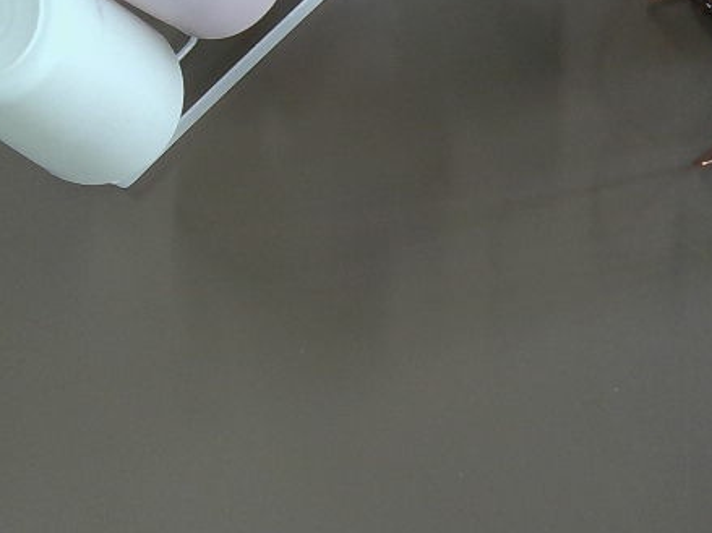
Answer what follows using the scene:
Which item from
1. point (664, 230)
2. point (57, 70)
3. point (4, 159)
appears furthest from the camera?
point (4, 159)

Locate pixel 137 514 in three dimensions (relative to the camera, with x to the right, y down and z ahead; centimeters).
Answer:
(-11.3, 12.8, 39.2)

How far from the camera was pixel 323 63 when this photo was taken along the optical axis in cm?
39.8

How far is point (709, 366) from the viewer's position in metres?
0.369

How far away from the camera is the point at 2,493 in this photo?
0.399 meters

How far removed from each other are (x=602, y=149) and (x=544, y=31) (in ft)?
0.225

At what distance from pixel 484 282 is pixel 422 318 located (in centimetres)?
3.6

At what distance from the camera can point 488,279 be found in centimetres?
38.3

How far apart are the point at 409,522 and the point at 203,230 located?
0.600ft

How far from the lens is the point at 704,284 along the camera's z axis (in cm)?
37.2

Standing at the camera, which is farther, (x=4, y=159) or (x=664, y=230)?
(x=4, y=159)

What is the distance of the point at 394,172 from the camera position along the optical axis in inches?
15.39

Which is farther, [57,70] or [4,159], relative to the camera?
[4,159]

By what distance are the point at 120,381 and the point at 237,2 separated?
0.678 ft

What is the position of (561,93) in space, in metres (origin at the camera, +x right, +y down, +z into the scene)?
(0.106, -0.089, 0.384)

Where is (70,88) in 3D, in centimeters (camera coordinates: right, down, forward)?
(-9.6, -6.0, 25.5)

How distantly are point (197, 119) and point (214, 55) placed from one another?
35 millimetres

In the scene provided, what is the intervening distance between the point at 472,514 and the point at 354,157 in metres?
0.190

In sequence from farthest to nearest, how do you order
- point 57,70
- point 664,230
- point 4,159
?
point 4,159, point 664,230, point 57,70

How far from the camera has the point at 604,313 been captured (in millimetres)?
376

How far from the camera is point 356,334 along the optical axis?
0.388 meters

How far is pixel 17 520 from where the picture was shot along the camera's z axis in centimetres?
39.8
